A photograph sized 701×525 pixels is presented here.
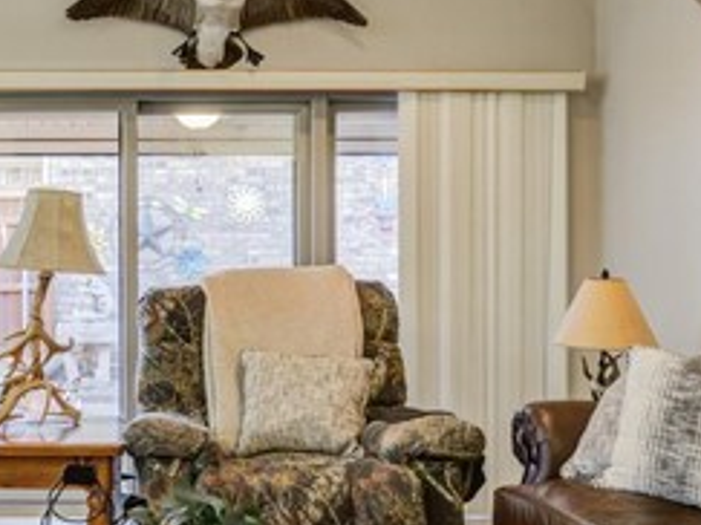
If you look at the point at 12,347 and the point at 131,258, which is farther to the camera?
the point at 131,258

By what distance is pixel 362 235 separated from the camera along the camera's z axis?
15.3 feet

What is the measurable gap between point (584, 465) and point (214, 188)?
2.13 m

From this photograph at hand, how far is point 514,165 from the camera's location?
4.66m

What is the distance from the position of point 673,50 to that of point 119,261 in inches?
97.0

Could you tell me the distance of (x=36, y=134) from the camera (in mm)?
4326

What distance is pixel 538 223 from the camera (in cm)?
471

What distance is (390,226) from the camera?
4.68 meters

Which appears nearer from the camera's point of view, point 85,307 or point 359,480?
point 359,480

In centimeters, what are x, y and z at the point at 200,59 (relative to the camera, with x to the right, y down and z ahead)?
(-68, -91, 432)

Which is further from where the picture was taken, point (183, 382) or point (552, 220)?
point (552, 220)

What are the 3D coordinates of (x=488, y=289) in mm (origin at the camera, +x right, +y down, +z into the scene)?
(593, 127, 4649)

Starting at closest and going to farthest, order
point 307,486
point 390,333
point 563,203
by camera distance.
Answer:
point 307,486 < point 390,333 < point 563,203

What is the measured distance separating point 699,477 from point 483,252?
6.41 feet

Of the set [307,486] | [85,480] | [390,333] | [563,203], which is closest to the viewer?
[85,480]

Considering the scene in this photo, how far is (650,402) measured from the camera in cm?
299

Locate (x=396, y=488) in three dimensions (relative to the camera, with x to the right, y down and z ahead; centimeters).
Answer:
(13, 73, 323)

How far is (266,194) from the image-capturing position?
4567 millimetres

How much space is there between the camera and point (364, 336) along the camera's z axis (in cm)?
388

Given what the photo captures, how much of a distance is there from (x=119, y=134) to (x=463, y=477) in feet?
7.18

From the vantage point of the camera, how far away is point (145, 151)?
443 centimetres

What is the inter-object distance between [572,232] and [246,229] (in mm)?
1500

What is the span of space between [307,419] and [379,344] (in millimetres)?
531
